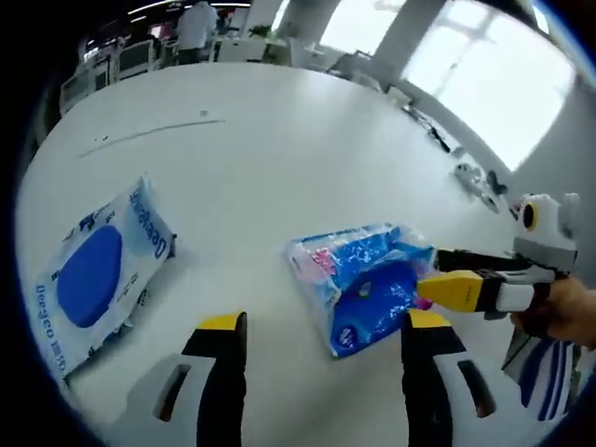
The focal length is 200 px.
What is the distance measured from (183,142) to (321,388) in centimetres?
30.7

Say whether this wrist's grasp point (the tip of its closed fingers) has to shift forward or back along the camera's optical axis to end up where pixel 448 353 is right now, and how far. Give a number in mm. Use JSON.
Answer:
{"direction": "back", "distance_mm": 65}

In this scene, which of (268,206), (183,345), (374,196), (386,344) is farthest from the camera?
(374,196)

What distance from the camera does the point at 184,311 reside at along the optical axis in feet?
0.364

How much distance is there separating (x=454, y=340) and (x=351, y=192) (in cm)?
20.6

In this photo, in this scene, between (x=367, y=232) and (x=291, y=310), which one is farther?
(x=367, y=232)

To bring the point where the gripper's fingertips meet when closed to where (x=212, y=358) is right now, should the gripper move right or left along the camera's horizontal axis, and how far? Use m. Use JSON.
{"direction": "left", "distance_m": 0.039}

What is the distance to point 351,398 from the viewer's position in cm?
11.2

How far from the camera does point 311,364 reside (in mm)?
121

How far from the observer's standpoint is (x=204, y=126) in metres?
0.232

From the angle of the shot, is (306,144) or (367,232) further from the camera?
(306,144)

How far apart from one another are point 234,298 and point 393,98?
3.814 ft

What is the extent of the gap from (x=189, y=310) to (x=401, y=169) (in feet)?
1.271

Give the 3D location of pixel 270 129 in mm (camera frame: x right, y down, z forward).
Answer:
(-73, -154, 272)

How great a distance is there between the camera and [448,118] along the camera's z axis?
58.76 inches

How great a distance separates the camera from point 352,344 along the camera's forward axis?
13.5 centimetres

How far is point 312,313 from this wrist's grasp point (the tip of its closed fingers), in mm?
26

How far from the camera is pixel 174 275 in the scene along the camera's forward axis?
4.78 inches

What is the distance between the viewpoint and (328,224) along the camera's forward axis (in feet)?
0.660

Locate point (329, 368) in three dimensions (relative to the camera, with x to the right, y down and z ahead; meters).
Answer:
(0.009, 0.105, 0.123)

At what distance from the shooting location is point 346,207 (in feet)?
0.744

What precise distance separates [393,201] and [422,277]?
4.88 inches

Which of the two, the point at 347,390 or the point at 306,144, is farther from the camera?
the point at 306,144

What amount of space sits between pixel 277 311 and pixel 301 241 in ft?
0.211

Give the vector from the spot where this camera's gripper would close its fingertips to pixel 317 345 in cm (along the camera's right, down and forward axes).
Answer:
(0.2, 3.7, 0.7)

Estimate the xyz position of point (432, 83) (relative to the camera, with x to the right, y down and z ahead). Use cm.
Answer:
(129.7, -165.2, 147.9)

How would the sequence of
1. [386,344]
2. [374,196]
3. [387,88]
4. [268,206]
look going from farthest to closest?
[387,88] > [374,196] > [268,206] > [386,344]
